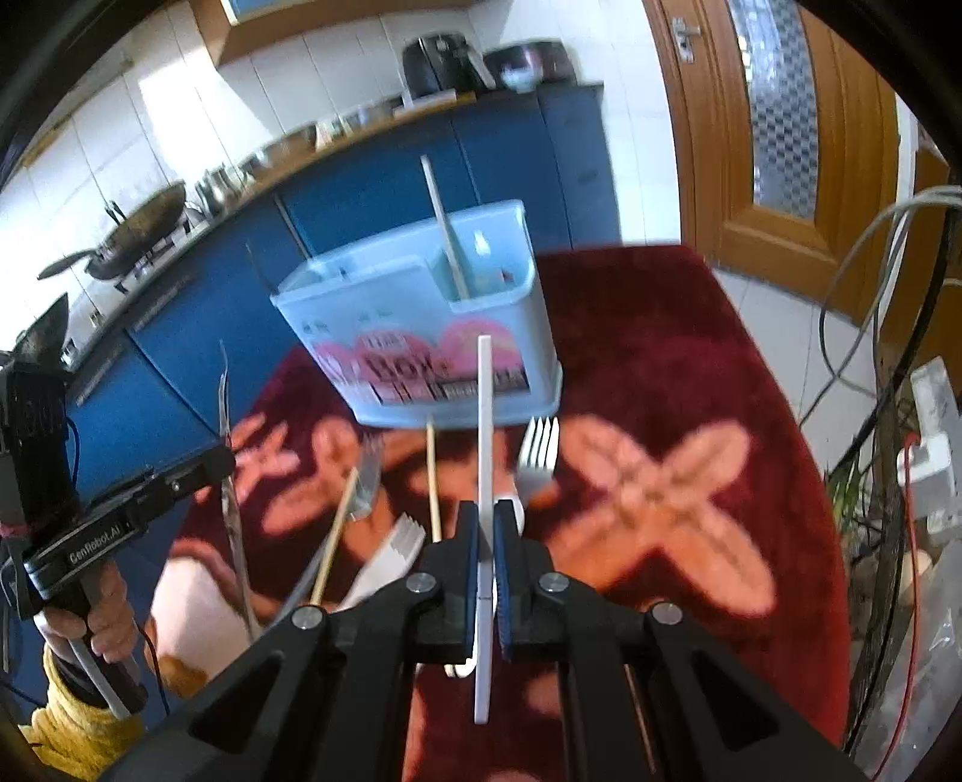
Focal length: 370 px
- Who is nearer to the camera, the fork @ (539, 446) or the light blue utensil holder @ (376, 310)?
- Looks like the light blue utensil holder.
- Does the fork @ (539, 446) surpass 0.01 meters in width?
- yes
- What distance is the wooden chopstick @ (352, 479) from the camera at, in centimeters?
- Its depth is about 27.9 centimeters.
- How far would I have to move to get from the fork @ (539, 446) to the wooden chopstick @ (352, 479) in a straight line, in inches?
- The distance is about 5.8 inches.
